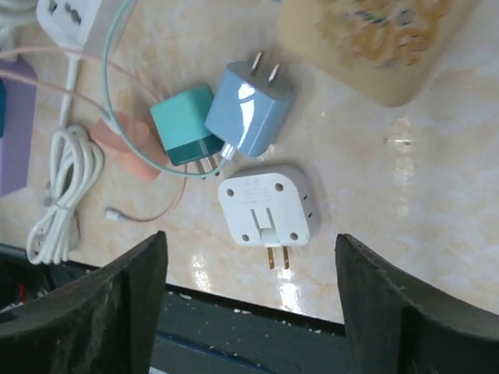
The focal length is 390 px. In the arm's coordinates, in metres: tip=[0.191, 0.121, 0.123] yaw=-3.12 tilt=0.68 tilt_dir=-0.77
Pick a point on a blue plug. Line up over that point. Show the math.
Blue plug: at (254, 96)
Where the gripper would land: (346, 155)
Error right in the picture ≈ -0.048 m
Error up in the picture ≈ 0.035 m
Picture right, in the arm's axes = (cos(yaw), sin(yaw)) = (cos(-3.12), sin(-3.12)) = (-1.000, -0.022)
Picture up, in the arm's axes = (-sin(yaw), cos(yaw)) = (0.022, -1.000)
Move = error right * picture right + error up * picture up = -0.048 * (-1.000, -0.022) + 0.035 * (0.022, -1.000) = (0.049, -0.034) m
New position = tip + move = (0.191, 0.121) + (0.049, -0.034) = (0.240, 0.087) m
Distance to move = sqrt(0.049^2 + (-0.034)^2) = 0.060 m
Lined up to begin with (within 0.02 m)? 0.060 >= 0.02, so no
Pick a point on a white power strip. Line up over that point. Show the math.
White power strip: at (265, 194)
Where the gripper would land: (346, 155)
Error right in the picture ≈ -0.048 m
Error up in the picture ≈ -0.032 m
Picture right, in the arm's axes = (cos(yaw), sin(yaw)) = (cos(-3.12), sin(-3.12)) = (-1.000, -0.022)
Picture up, in the arm's axes = (-sin(yaw), cos(yaw)) = (0.022, -1.000)
Move = error right * picture right + error up * picture up = -0.048 * (-1.000, -0.022) + (-0.032) * (0.022, -1.000) = (0.047, 0.033) m
New position = tip + move = (0.191, 0.121) + (0.047, 0.033) = (0.238, 0.154) m
Distance to move = sqrt(0.047^2 + 0.033^2) = 0.057 m
Lined up to begin with (within 0.02 m)? 0.057 >= 0.02, so no
